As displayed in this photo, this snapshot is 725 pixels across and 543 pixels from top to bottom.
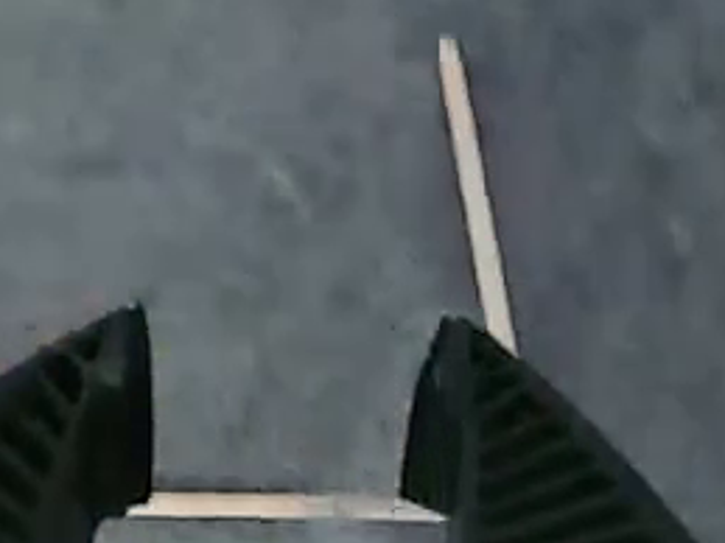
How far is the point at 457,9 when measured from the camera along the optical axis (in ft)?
1.050

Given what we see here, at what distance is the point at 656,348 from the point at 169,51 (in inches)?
5.56

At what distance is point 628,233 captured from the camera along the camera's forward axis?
30.6 cm

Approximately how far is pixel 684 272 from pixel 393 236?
0.218 feet

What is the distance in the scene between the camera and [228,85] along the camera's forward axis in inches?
12.85

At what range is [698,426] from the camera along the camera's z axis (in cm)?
29.8

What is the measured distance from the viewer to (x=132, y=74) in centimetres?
33.1

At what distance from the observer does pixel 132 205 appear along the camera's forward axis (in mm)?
325

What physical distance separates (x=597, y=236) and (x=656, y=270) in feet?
0.048

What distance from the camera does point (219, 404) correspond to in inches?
12.38

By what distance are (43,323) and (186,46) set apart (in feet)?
0.268

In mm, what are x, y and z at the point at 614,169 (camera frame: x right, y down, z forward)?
(59, -24, 308)

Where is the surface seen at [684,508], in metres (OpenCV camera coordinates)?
(0.069, 0.051, 0.297)

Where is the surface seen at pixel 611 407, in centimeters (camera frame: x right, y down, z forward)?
(5.5, 3.0, 30.1)

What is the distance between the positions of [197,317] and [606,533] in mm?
223

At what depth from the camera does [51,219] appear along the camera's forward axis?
32.8cm

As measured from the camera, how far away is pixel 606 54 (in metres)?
0.313

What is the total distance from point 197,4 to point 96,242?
0.226 ft
